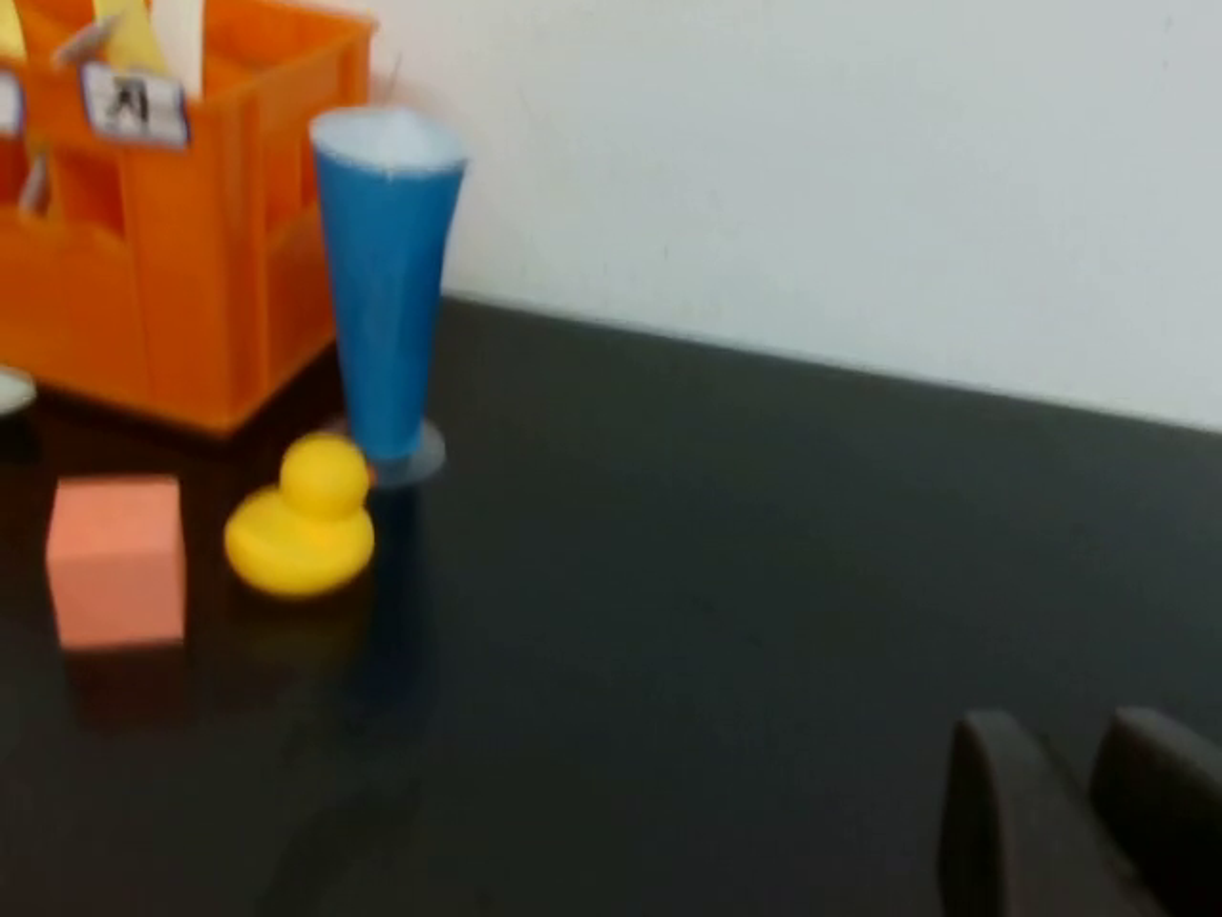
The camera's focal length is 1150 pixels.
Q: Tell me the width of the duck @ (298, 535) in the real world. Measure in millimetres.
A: Around 55 millimetres.
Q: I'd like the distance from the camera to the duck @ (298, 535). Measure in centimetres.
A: Around 39 centimetres.
